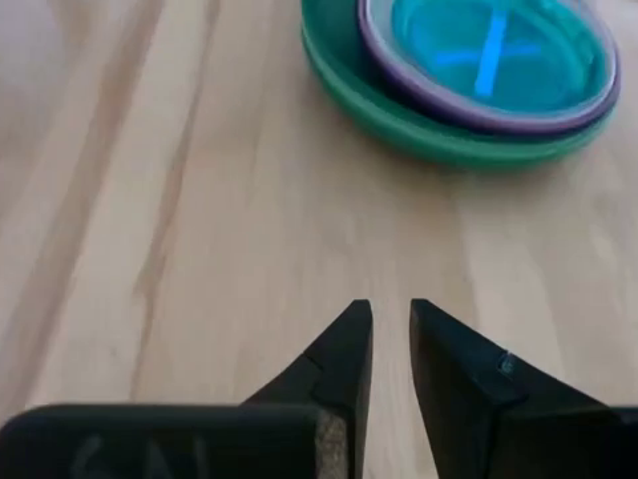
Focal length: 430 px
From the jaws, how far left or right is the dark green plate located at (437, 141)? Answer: Right 46mm.
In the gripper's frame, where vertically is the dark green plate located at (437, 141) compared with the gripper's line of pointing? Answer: Up 21mm.
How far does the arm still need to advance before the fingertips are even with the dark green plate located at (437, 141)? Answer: 176mm.
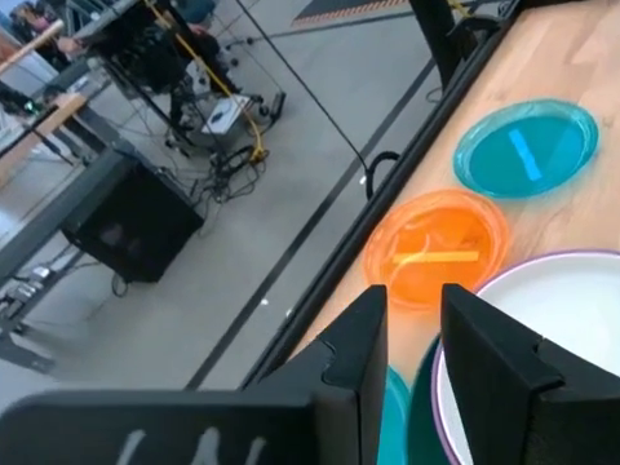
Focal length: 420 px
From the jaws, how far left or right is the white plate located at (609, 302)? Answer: Right 158mm.
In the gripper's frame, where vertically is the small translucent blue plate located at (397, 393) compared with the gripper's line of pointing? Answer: Down 198mm.
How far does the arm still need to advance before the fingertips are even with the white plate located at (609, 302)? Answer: 168mm.
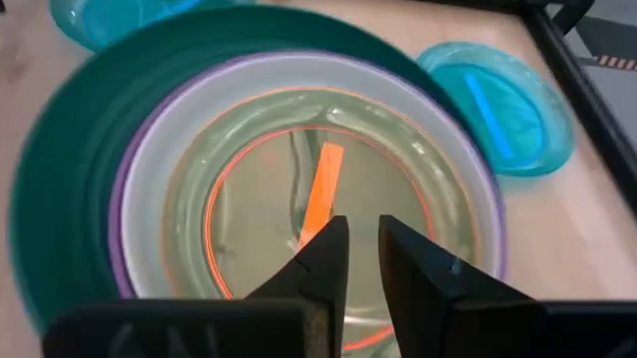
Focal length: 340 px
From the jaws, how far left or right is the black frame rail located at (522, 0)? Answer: Right 222mm.
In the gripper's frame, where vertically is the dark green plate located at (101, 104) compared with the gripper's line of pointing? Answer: Up 27mm.
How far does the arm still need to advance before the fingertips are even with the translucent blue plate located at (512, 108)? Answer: 234mm.
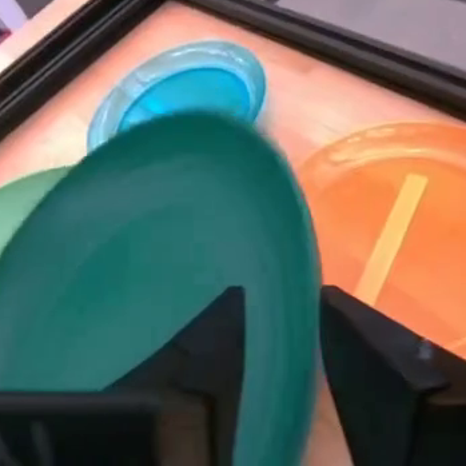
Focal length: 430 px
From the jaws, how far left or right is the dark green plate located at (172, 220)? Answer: Left 38mm.
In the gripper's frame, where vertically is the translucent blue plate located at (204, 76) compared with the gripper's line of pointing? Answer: Up 48mm.
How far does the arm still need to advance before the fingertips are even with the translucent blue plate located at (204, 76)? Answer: 301mm.
